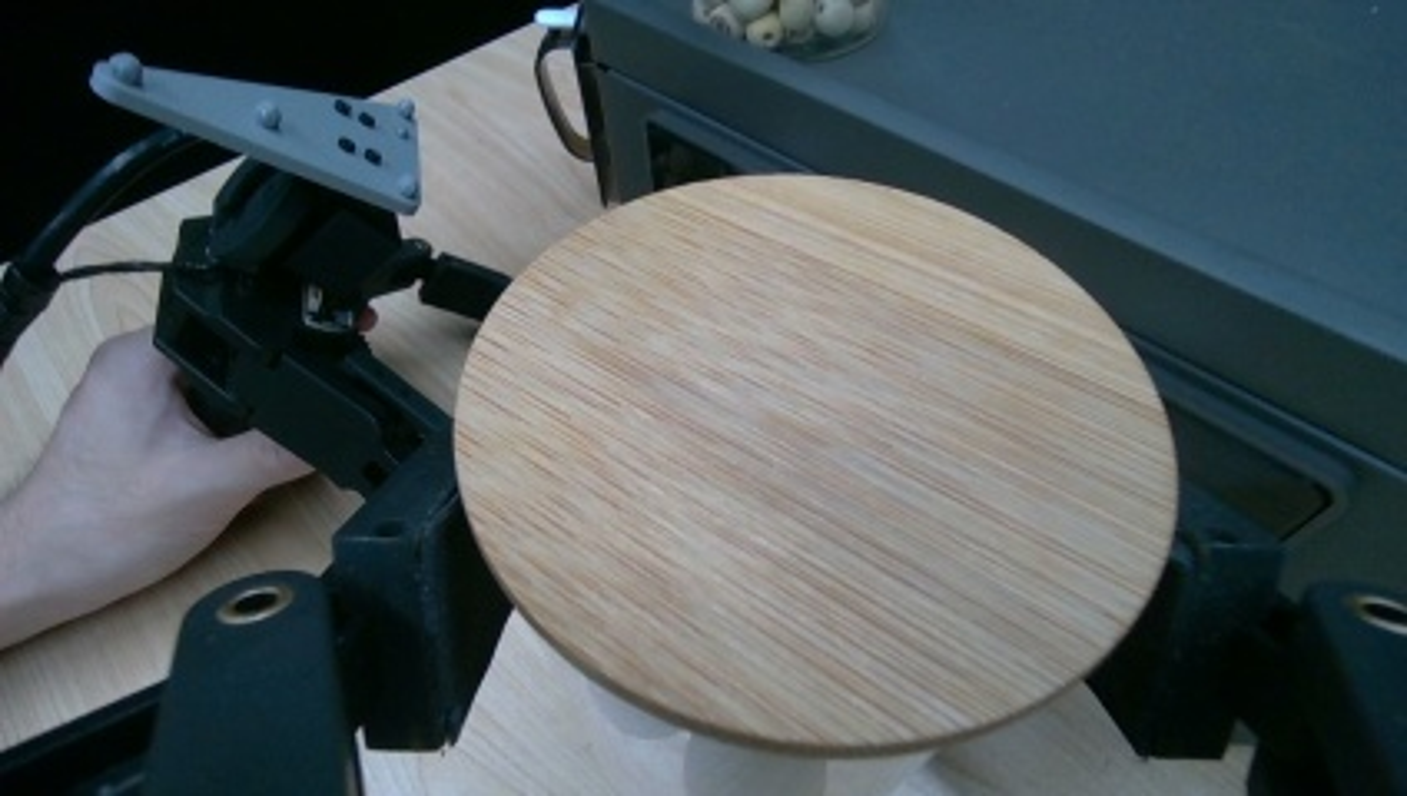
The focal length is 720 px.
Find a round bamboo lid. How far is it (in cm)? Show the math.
Position in the image: (814, 442)
Endpoints: (458, 393), (1171, 536)
Apparent size = sqrt((1171 - 458)^2 + (536 - 393)^2) = 727 px
Real size: about 6.6 cm
Depth = focal length * real size / apparent size = 720 * 6.6 / 727 = 6.5 cm
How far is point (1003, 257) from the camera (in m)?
0.08
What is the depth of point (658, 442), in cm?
6.7
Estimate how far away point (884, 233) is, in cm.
8.1
